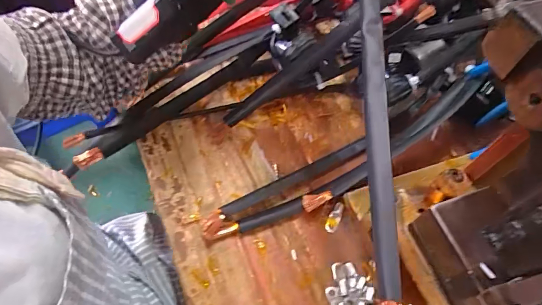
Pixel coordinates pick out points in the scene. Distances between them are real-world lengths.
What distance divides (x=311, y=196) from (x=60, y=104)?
0.836ft

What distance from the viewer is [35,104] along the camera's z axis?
304 mm

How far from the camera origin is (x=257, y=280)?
349 mm

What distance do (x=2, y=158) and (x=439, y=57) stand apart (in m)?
0.45

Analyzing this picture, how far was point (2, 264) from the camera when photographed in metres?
0.18

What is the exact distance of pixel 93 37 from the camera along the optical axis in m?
0.32

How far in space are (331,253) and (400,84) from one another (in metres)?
0.20

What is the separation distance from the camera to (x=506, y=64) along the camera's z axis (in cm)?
21.6

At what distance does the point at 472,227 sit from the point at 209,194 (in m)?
0.25

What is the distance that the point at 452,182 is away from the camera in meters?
0.33

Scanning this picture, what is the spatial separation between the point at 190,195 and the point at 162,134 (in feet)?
0.28

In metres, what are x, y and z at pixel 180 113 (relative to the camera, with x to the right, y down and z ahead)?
(-0.107, -0.046, 0.428)

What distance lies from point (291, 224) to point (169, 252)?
0.17 m

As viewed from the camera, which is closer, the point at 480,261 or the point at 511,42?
the point at 511,42

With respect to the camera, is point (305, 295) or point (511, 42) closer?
point (511, 42)

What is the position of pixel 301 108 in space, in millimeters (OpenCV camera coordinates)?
(40, -57, 466)

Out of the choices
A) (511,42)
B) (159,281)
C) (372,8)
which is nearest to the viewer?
(511,42)

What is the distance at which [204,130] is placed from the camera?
16.99 inches

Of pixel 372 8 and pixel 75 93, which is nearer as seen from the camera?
pixel 372 8

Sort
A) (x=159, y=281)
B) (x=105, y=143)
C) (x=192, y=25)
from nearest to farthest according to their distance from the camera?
(x=192, y=25) < (x=105, y=143) < (x=159, y=281)

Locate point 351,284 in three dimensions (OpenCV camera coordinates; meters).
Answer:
(0.078, 0.128, 0.348)

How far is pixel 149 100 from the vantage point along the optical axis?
1.410 feet

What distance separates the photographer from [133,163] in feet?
3.92
